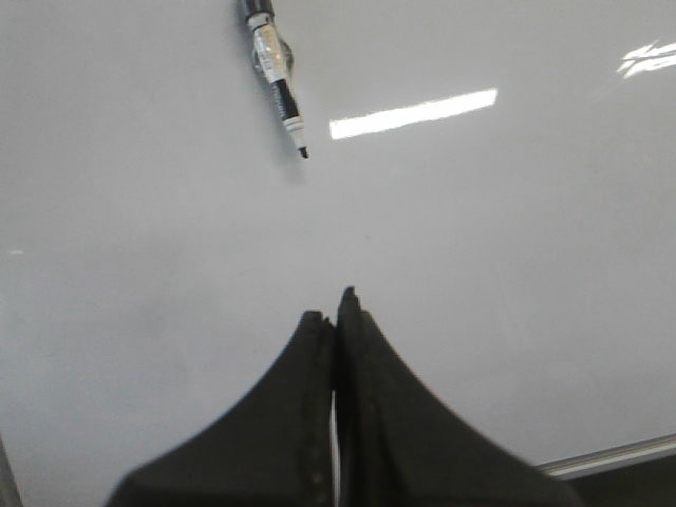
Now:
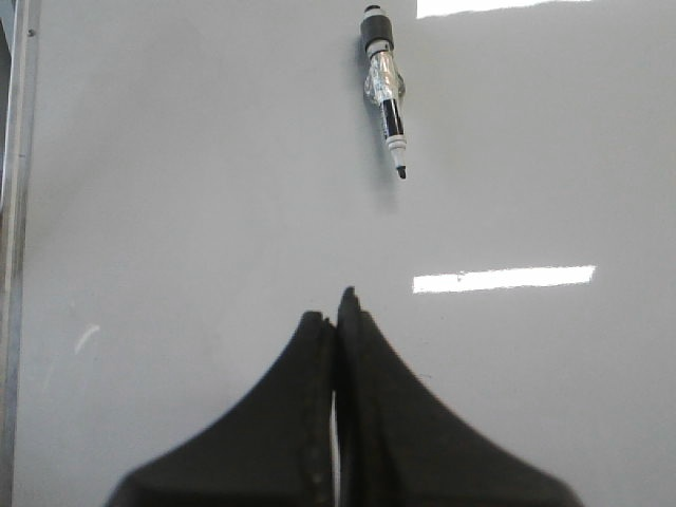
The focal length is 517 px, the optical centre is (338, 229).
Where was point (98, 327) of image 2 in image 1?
[40, 332]
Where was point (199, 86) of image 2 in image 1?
[72, 72]
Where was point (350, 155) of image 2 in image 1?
[249, 133]
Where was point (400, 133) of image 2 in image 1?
[297, 114]
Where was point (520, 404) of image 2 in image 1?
[423, 330]
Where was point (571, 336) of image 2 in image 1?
[461, 271]
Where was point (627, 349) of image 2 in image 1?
[505, 274]
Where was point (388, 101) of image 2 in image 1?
[279, 82]
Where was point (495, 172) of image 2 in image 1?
[389, 134]
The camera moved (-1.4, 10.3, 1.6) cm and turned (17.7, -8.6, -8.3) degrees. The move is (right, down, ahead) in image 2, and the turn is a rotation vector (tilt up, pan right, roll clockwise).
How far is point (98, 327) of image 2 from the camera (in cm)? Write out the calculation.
In image 1: (40, 332)
Lens distortion: small
Corrected for the turn = (40, 332) rotated by (-17.7, 8.6, 8.3) degrees = (89, 457)
Shift in y = 457 - 327 = 130 px
Pixels from centre = 457 - 229 = 228 px
Depth = (focal length × move down - pixels from centre × move ahead) / shift = (517 × 10.3 - 228 × 1.6) / 130 = (5325.1 - 364.8) / 130 = 4960.3 / 130 = 38.2 cm
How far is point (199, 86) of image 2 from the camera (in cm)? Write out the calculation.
In image 1: (72, 72)
Lens distortion: small
Corrected for the turn = (72, 72) rotated by (-17.7, 8.6, 8.3) degrees = (186, 213)
Shift in y = 213 - 86 = 127 px
Pixels from centre = 213 - 229 = -16 px
Depth = (focal length × move down - pixels from centre × move ahead) / shift = (517 × 10.3 - (-16) × 1.6) / 127 = (5325.1 - (-25.6)) / 127 = 5350.7 / 127 = 42.1 cm
